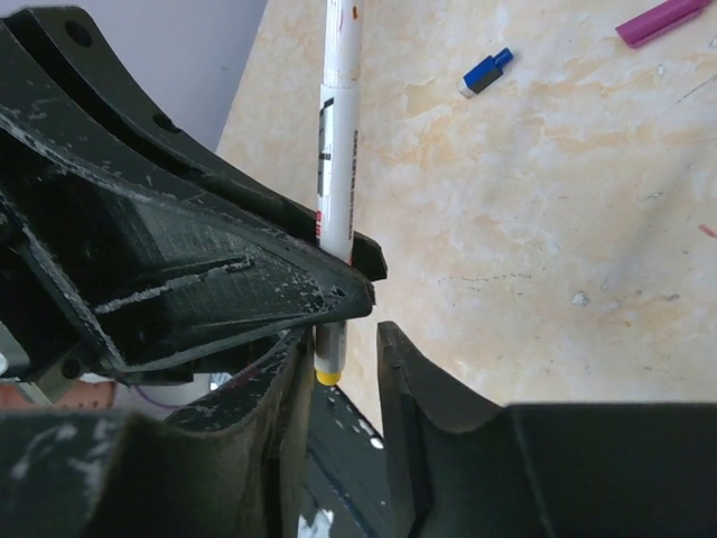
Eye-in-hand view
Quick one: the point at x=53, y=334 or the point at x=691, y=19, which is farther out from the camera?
the point at x=691, y=19
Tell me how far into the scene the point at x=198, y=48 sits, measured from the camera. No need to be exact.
about 586 millimeters
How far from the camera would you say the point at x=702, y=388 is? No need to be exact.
about 204 millimeters
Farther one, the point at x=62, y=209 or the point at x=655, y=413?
the point at x=62, y=209
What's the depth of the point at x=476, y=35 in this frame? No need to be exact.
about 320 millimeters
